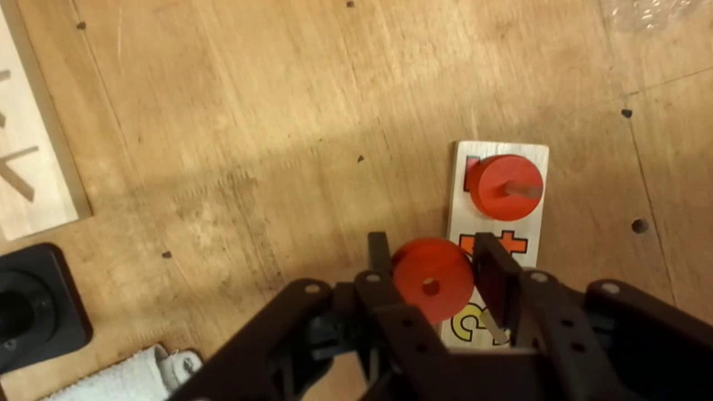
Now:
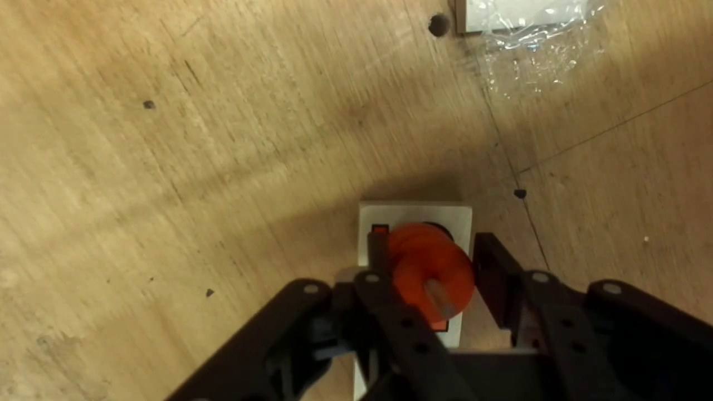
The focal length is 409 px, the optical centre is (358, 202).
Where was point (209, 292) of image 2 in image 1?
[360, 158]
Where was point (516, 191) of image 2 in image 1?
[623, 111]
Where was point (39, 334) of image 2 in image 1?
[229, 170]
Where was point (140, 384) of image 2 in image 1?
[291, 227]
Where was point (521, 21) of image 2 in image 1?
out of view
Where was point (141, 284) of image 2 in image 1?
[312, 143]
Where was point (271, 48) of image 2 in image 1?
out of view
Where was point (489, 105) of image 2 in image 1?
[608, 35]
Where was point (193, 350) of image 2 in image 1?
[337, 205]
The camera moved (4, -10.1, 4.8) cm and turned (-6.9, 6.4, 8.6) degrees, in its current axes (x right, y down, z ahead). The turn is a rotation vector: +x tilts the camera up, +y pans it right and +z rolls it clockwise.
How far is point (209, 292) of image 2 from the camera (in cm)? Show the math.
In image 1: (360, 158)
Lens distortion: small
Corrected for the turn = (360, 158) rotated by (6.9, -6.4, -8.6) degrees = (303, 111)
Disparity in y = 111 - 292 = -181 px
Pixels from centre = 111 - 202 = -91 px
Depth = (focal length × move down - pixels from centre × move ahead) / disparity = (409 × (-10.1) - (-91) × 4.8) / (-181) = (-4130.9 - (-436.8)) / (-181) = -3694.1 / (-181) = 20.4 cm
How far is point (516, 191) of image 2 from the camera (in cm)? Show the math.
In image 1: (623, 111)
Lens distortion: small
Corrected for the turn = (623, 111) rotated by (6.9, -6.4, -8.6) degrees = (552, 30)
Disparity in y = 30 - 191 = -161 px
Pixels from centre = 30 - 202 = -172 px
Depth = (focal length × move down - pixels from centre × move ahead) / disparity = (409 × (-10.1) - (-172) × 4.8) / (-161) = (-4130.9 - (-825.6)) / (-161) = -3305.3 / (-161) = 20.5 cm
